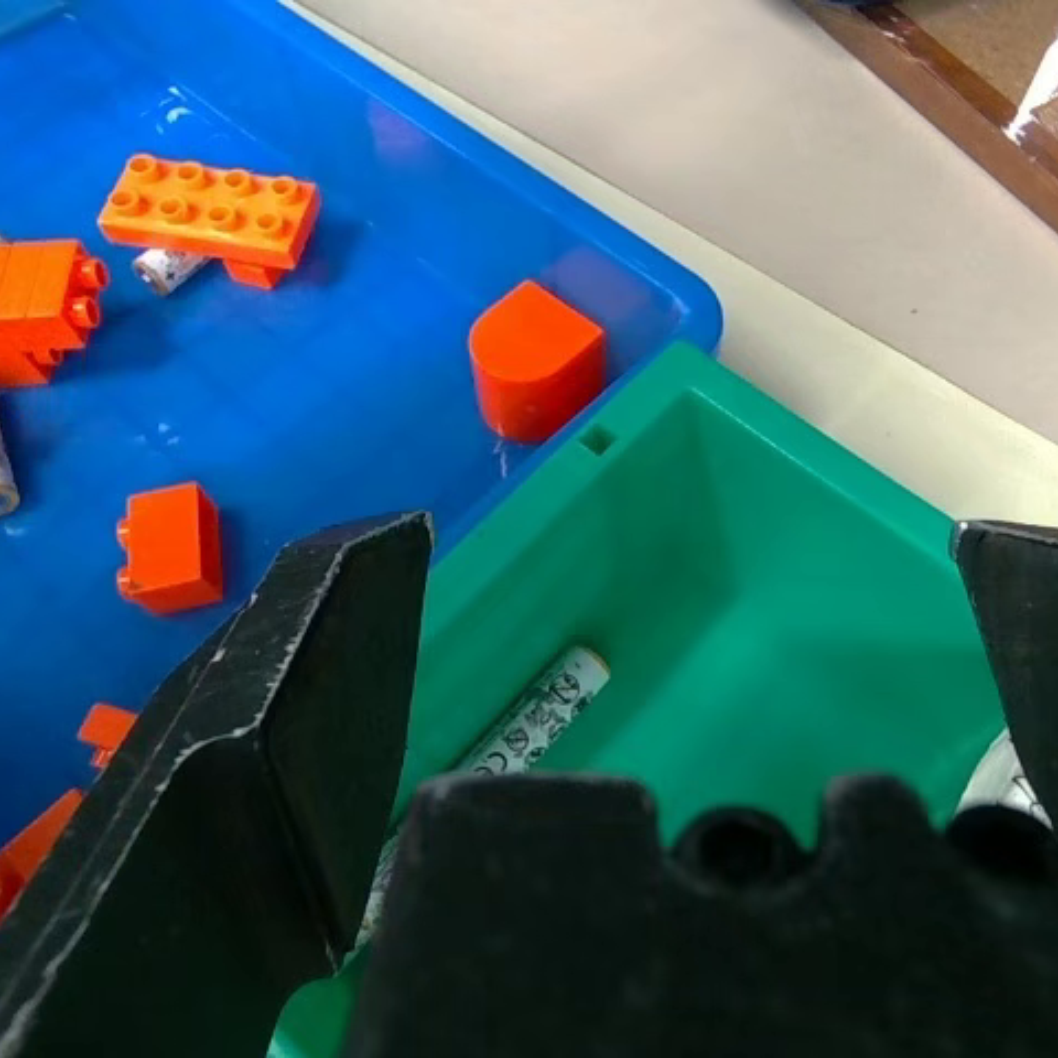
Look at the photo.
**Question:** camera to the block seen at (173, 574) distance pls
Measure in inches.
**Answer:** 8.8in.

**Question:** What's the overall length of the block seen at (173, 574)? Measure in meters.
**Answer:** 0.034m.

